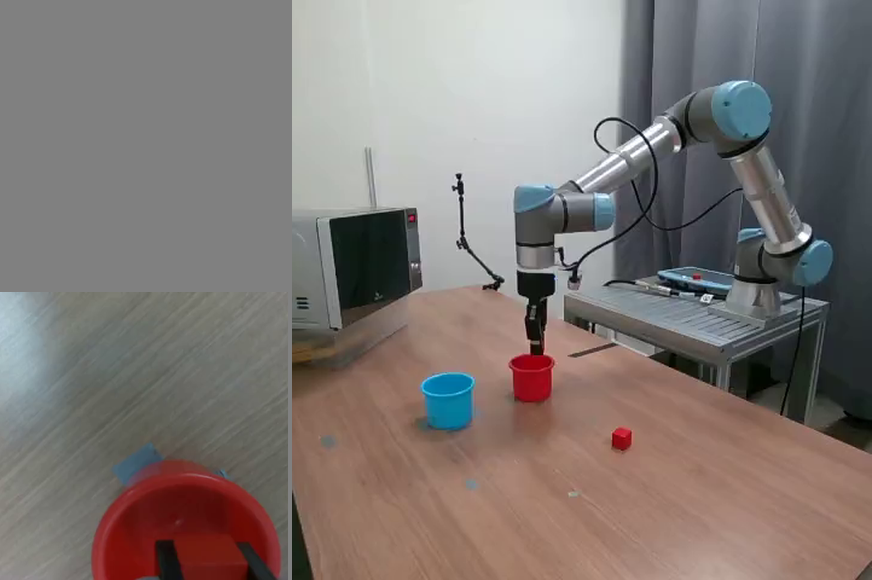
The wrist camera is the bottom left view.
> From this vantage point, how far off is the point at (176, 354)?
24.6 cm
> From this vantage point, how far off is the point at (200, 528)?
25.7 cm
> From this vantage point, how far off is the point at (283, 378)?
24.9 cm
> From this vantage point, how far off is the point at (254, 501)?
18.5 cm
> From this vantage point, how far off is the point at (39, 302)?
24.0 cm
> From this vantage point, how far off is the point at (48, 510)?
26.0 cm
